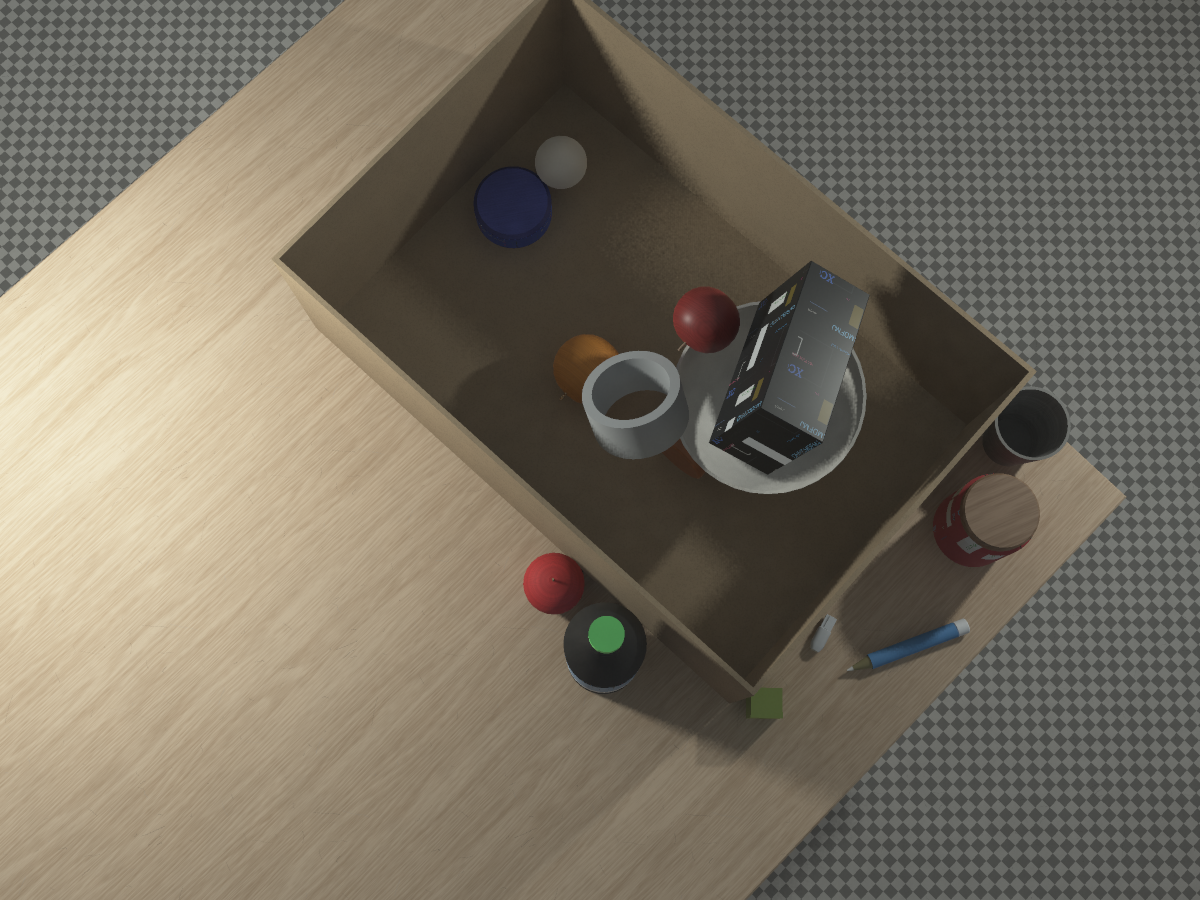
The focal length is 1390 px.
Query: Is the plug at (x=822, y=634) at less than 0.9 meters from the camera? (Y/N)
Result: N
Query: Tell me the distance between the camera and the box at (x=790, y=369). Use metres.
Result: 1.22
Query: How much distance lies between the plug at (x=822, y=634) and the box at (x=790, y=369), point to point in metres?
Result: 0.35
